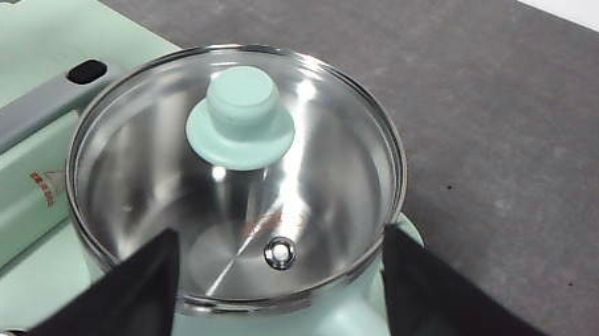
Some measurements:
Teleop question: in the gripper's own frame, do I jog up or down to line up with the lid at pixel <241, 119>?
down
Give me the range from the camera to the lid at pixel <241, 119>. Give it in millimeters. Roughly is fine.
roughly 251 millimeters
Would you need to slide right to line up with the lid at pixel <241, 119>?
no
